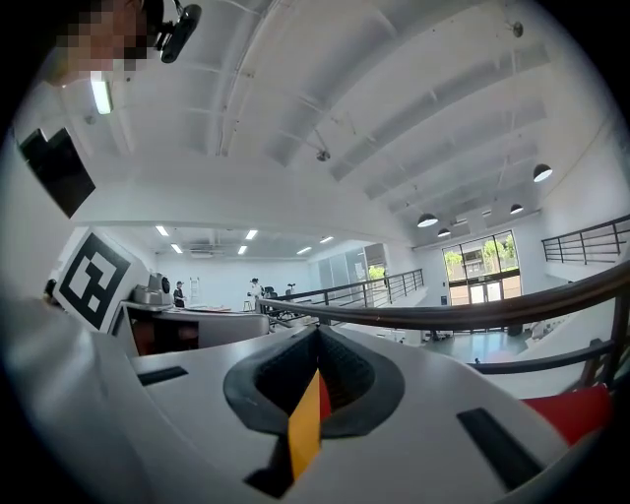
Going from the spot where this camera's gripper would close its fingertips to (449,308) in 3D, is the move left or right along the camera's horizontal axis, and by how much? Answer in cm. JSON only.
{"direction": "right", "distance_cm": 46.0}

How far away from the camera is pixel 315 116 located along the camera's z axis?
1.739 m

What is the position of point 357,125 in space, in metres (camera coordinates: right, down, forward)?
(0.670, -2.172, 2.046)

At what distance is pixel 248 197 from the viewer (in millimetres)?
2290

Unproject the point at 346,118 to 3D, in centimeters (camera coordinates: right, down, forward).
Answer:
(44.2, -216.3, 190.5)

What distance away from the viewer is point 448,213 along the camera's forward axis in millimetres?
4275

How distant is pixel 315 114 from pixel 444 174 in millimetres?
3490

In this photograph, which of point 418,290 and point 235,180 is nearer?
point 235,180

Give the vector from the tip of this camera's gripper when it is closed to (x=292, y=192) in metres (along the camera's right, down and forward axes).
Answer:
(-0.493, -1.213, 2.638)

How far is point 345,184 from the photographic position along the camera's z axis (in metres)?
3.528

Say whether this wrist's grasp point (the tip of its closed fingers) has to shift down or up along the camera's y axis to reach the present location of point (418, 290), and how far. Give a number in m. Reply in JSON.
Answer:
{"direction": "down", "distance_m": 1.455}

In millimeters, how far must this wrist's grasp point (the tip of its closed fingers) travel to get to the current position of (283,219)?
2675

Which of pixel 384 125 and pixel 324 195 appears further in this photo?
pixel 324 195

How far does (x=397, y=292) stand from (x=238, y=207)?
4.895 meters

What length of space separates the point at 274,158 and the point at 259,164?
308 millimetres

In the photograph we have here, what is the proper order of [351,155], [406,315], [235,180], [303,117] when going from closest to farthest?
[406,315], [303,117], [235,180], [351,155]

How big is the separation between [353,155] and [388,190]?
1471 millimetres

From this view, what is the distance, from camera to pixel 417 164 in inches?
111.78

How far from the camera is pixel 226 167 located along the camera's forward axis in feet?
6.861

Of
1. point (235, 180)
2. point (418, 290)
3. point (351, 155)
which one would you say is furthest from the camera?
point (418, 290)

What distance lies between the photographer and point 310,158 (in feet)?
8.647

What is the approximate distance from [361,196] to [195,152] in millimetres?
3857

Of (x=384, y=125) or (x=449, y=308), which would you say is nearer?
(x=449, y=308)

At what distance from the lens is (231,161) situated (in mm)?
2133

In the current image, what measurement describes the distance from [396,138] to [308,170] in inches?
72.72

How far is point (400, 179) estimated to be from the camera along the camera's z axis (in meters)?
3.267

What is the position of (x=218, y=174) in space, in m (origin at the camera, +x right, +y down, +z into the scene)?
(-1.661, -1.280, 2.015)
